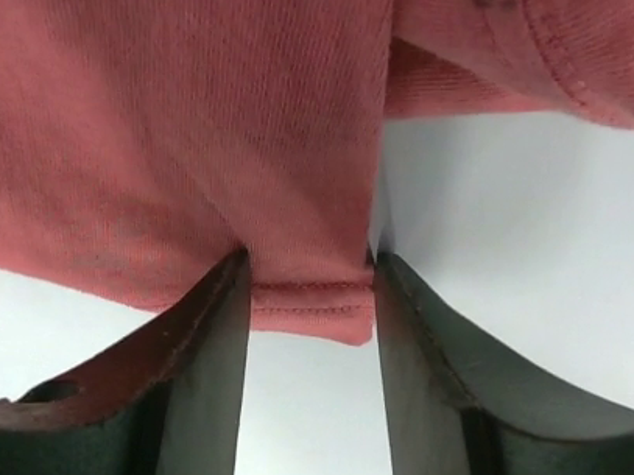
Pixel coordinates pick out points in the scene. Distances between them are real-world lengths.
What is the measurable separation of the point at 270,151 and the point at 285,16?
0.025 m

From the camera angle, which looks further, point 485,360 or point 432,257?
point 432,257

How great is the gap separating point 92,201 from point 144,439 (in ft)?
0.250

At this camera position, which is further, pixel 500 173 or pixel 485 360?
pixel 500 173

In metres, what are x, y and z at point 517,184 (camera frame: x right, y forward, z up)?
(0.039, 0.118, 0.010)

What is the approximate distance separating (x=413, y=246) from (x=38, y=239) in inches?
3.30

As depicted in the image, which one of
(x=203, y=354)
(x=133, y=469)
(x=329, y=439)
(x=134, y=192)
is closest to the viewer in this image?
(x=133, y=469)

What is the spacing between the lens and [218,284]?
11.5 centimetres

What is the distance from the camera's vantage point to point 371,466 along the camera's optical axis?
18.8 cm

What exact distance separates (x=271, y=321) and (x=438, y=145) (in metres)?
0.059

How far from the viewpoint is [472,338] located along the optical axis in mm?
88

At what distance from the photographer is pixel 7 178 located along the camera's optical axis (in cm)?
12.7

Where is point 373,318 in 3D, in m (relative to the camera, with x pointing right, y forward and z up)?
(0.013, 0.143, -0.019)

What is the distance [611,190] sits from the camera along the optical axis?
11.7 cm

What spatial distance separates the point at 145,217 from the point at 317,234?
37 mm

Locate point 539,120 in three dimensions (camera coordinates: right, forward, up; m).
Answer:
(0.039, 0.110, 0.021)

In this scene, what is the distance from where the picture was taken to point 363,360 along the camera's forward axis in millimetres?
158

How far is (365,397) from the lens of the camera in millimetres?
168

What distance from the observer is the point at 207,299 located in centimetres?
10.8

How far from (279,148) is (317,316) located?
0.047 metres

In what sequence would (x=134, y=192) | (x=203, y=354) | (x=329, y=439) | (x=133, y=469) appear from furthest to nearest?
(x=329, y=439) → (x=134, y=192) → (x=203, y=354) → (x=133, y=469)

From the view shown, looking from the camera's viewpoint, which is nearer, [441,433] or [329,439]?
[441,433]

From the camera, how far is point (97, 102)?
115 mm
